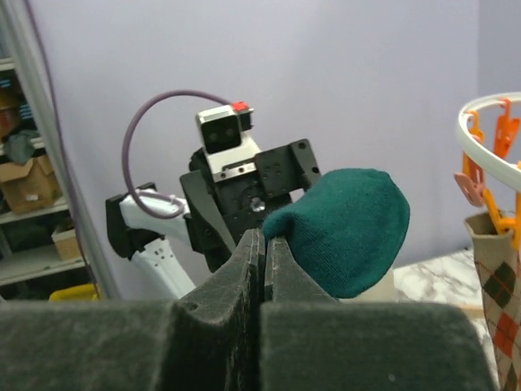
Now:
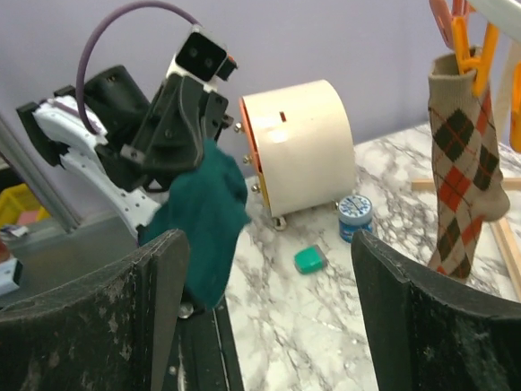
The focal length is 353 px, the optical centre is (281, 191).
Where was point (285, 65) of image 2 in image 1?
hidden
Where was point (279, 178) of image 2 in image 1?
hidden
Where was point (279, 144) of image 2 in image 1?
hidden
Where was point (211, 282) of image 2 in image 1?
moved
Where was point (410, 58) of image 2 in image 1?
[440, 193]
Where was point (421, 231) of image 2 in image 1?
hidden
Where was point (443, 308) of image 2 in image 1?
on the gripper
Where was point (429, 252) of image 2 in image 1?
hidden
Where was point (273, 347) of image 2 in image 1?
out of view
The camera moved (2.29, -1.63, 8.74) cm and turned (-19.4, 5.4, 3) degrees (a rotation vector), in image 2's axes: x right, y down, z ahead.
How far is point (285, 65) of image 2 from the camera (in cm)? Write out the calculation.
In image 1: hidden, so can't triangulate
Depth ≈ 80.0 cm
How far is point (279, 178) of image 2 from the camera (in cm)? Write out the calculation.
In image 1: hidden, so can't triangulate
Depth ≈ 61.2 cm
